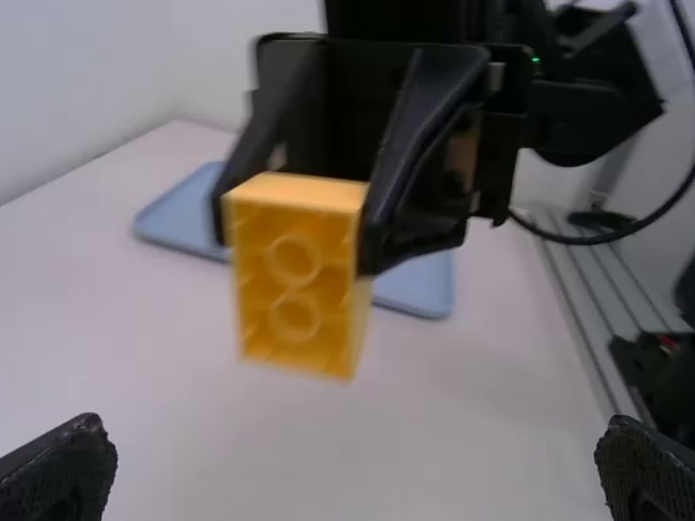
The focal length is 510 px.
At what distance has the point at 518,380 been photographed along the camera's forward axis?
0.499 m

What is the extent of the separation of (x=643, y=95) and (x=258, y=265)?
22.5 cm

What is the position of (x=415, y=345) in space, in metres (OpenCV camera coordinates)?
(0.068, 0.086, 0.510)

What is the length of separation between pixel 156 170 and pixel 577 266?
61.8 cm

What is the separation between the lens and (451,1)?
167mm

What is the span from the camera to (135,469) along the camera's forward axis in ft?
1.071

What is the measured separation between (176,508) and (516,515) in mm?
236

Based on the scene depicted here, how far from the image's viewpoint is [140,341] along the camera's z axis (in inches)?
16.81

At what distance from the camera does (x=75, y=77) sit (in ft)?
2.159

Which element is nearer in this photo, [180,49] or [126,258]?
[126,258]

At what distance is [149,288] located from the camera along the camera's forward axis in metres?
0.492

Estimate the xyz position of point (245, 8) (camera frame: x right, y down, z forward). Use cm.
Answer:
(-16.7, -41.3, 82.4)

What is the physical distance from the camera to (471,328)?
56.0cm

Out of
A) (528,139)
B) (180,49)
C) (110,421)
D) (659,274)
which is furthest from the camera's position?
(180,49)

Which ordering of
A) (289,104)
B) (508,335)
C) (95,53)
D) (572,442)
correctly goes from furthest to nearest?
(95,53) → (508,335) → (572,442) → (289,104)

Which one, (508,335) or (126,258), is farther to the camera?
(508,335)

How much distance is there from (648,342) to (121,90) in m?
0.778

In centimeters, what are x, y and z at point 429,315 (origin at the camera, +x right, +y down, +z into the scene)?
(8.9, 6.0, 55.1)

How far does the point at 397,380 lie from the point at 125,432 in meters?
0.228

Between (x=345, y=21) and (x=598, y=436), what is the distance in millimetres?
433

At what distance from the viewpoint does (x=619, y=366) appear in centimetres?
51.3

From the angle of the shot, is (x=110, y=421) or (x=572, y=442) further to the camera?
(x=572, y=442)

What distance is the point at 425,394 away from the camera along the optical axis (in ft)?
1.481
